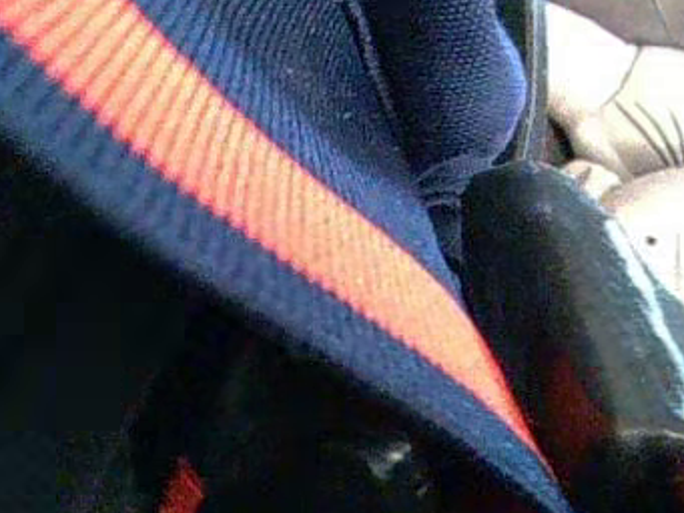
Operator: Find the distance between pixel x=374, y=387 and the camera.
Robot: 2.1 inches
Operator: I want to know how far pixel x=348, y=289 is from the camera.
Robot: 2.2 inches
Operator: Pixel x=480, y=11 further away than pixel x=584, y=391? Reply YES or NO.
Robot: YES
Operator: Find the real distance, not the image one, between pixel x=584, y=391 and pixel x=348, y=289.
Robot: 0.8 inches
Operator: Is pixel x=548, y=319 more distant from the camera than 5 inches? Reply YES or NO.
Robot: NO
Operator: How far off is pixel x=87, y=443 from whoever took this picture?
Robot: 2.8 inches
Operator: Please tell me the depth of pixel x=237, y=221 as seen from the camera.
Robot: 2.1 inches
